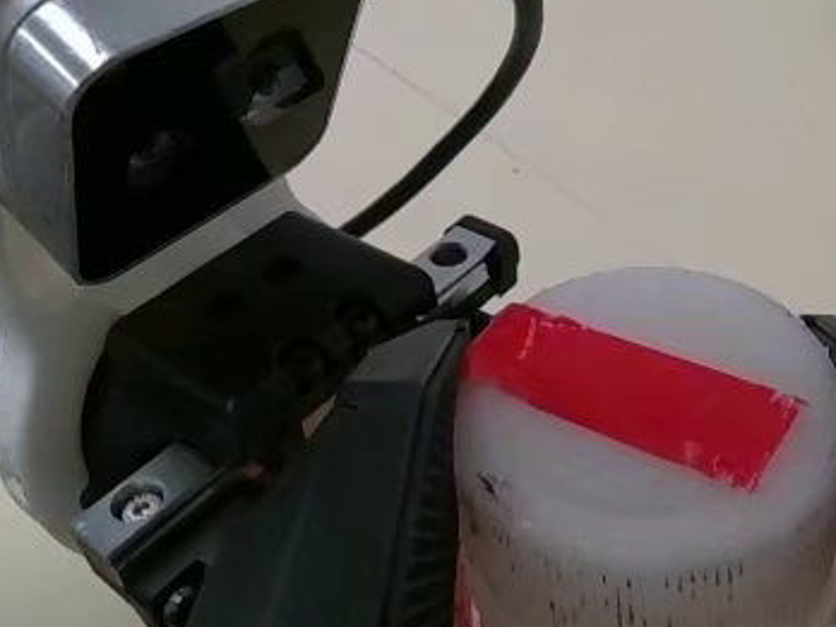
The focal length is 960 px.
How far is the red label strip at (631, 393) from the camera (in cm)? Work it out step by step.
Physical size ≈ 3.0 cm
Edge pixels: (478, 338), (776, 446)
Apparent size = sqrt((776 - 478)^2 + (446 - 338)^2) = 317 px
Distance = focal length * physical size / apparent size = 960 * 3.0 / 317 = 9.1 cm
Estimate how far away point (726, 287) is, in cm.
9.6
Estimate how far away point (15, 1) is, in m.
0.095
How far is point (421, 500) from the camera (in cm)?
7.0
